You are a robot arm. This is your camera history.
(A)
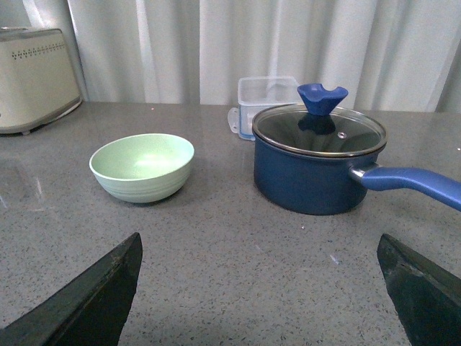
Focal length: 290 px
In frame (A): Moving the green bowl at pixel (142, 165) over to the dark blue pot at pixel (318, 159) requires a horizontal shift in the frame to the right.
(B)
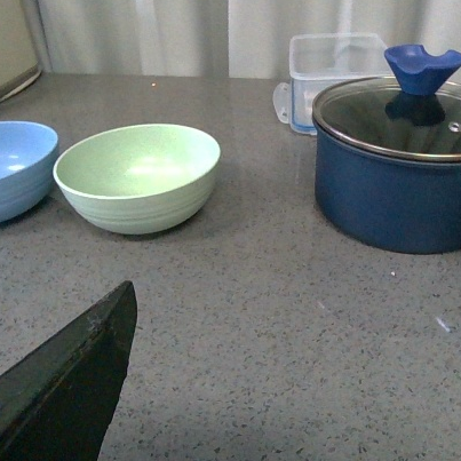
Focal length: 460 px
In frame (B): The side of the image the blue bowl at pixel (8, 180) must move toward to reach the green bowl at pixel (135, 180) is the right.
